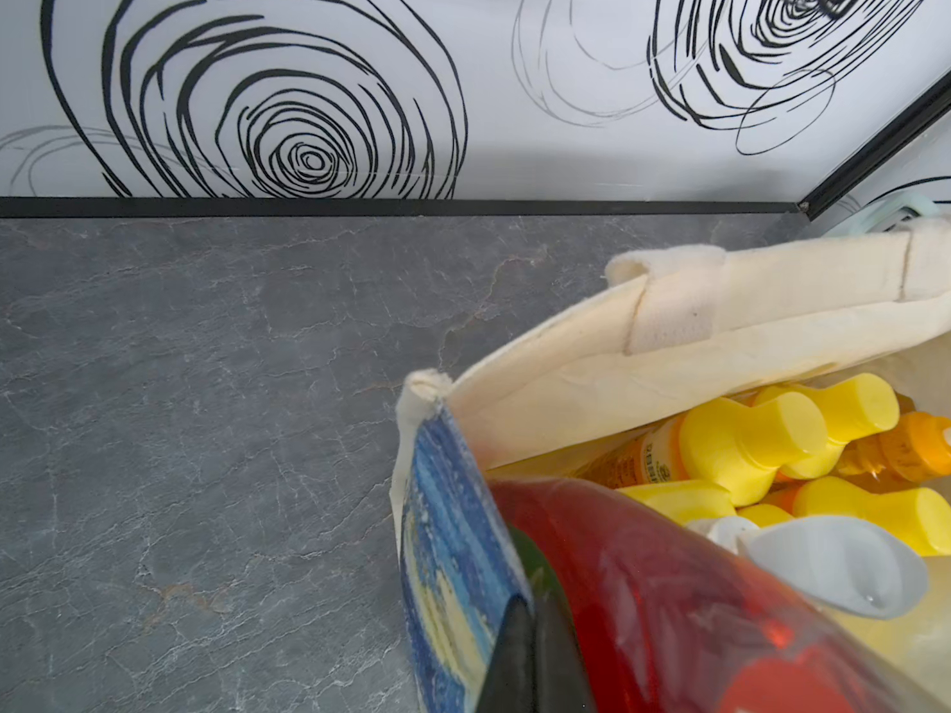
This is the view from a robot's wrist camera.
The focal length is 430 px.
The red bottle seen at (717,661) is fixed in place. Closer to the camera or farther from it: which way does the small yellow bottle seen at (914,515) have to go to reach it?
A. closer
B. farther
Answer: A
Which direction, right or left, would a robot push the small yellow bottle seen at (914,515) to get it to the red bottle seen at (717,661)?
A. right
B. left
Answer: B
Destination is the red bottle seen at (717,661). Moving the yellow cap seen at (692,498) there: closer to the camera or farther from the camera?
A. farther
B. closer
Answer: B
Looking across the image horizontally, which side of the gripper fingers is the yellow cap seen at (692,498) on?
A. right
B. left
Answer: A
